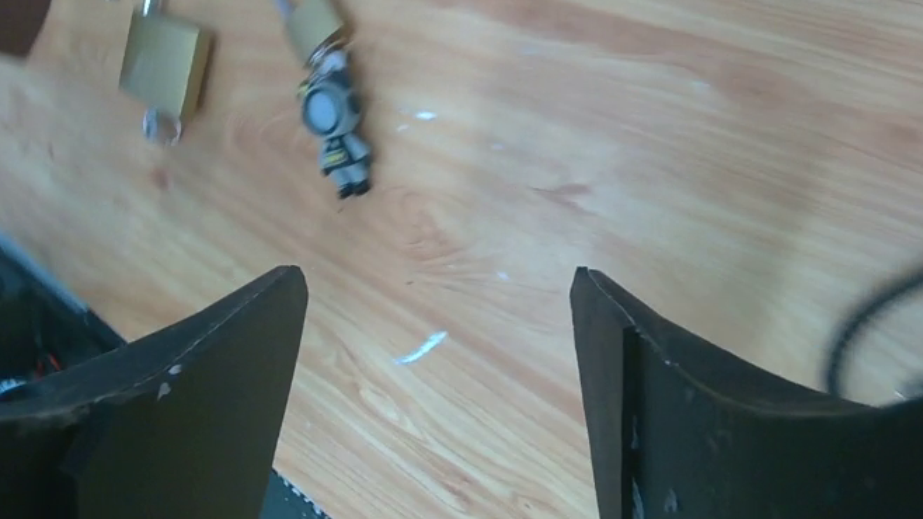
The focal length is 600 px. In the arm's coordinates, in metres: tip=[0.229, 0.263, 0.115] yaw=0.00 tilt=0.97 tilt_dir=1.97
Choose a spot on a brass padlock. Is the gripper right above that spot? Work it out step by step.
Brass padlock: pixel (313, 20)
Spot straight below the gripper: (570, 250)
Gap right in the picture ≈ -0.122 m
Gap up in the picture ≈ 0.107 m
Picture right, in the arm's axes = (cos(yaw), sin(yaw)) = (cos(0.00), sin(0.00)) = (1.000, 0.000)
Picture up, in the arm's axes = (-sin(yaw), cos(yaw)) = (0.000, 1.000)
Move = gap right × picture right + gap up × picture up = -0.122 × (1.000, 0.000) + 0.107 × (0.000, 1.000) = (-0.122, 0.107) m
New position = tip + move = (0.229, 0.263) + (-0.122, 0.107) = (0.107, 0.370) m
Length of the move = √((-0.122)² + 0.107²) = 0.162 m
Lined up (within 0.02 m)? 0.162 ≥ 0.02, so no
